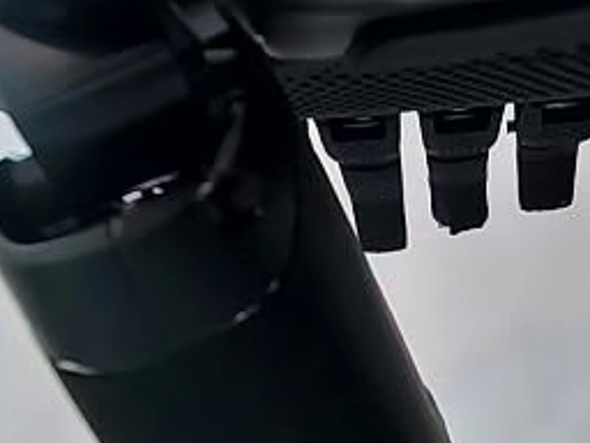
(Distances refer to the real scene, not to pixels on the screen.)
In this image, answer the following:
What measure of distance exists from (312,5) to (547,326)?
18.94 inches

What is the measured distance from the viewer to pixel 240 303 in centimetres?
5.8

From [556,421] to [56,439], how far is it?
16.46 inches

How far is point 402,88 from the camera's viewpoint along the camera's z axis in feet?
0.250

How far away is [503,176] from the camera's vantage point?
20.78 inches

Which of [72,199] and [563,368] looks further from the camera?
[563,368]

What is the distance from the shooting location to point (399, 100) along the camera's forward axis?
0.265ft

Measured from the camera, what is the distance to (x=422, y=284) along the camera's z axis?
532 mm

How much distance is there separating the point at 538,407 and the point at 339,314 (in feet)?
1.542

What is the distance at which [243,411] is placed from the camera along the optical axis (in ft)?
0.199

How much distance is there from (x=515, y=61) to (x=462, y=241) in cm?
47.4

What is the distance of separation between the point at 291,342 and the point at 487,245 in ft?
1.588

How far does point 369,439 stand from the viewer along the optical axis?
0.063 metres

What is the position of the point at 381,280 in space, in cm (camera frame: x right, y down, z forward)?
(6.9, 4.7, 54.5)

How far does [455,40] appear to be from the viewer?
2.41 inches

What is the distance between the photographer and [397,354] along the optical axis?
68mm

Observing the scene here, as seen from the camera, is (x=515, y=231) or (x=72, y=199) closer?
(x=72, y=199)

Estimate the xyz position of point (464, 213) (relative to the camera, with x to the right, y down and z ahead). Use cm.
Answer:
(3.9, -0.2, 15.9)

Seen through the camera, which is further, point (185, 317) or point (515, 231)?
point (515, 231)

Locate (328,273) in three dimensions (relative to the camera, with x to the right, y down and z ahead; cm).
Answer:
(0.3, 0.5, 6.2)
